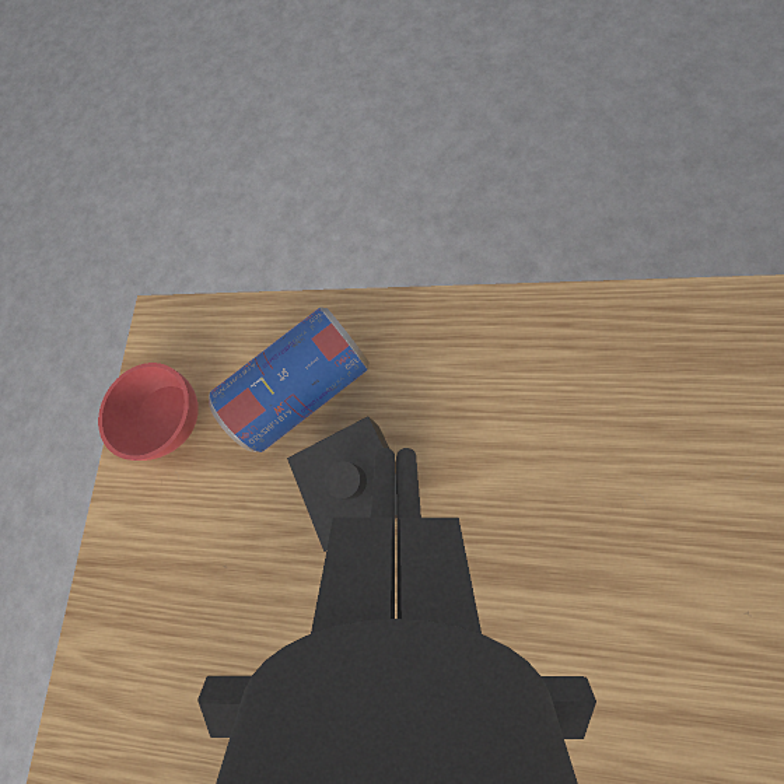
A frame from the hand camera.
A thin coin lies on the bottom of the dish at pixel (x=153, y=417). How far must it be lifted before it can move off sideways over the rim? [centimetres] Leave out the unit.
2.9
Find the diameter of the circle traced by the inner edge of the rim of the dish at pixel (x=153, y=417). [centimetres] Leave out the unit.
8.1
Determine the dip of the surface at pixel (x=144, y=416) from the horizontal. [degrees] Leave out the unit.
2
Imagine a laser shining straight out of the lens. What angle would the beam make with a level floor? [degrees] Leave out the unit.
72
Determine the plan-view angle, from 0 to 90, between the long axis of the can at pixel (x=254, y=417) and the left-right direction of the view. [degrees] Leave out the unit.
37
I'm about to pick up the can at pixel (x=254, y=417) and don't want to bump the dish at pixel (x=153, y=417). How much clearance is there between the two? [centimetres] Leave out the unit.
2.7
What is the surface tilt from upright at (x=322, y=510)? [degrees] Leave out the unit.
90
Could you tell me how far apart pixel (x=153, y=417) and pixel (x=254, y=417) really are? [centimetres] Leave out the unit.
14.5
